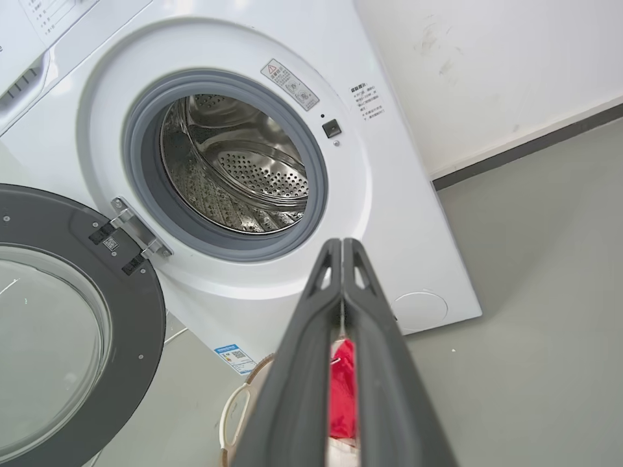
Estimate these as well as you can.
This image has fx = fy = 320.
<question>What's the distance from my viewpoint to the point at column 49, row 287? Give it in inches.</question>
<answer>19.9 in.</answer>
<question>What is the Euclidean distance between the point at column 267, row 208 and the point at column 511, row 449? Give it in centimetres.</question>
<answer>I get 77.5 cm.</answer>
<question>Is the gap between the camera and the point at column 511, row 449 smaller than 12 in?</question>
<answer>no</answer>
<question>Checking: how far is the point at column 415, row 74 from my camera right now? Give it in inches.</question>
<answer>36.8 in.</answer>
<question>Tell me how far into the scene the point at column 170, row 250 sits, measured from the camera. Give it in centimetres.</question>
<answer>About 65.7 cm.</answer>
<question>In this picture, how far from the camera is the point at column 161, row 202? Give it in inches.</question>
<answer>I'd estimate 24.2 in.</answer>
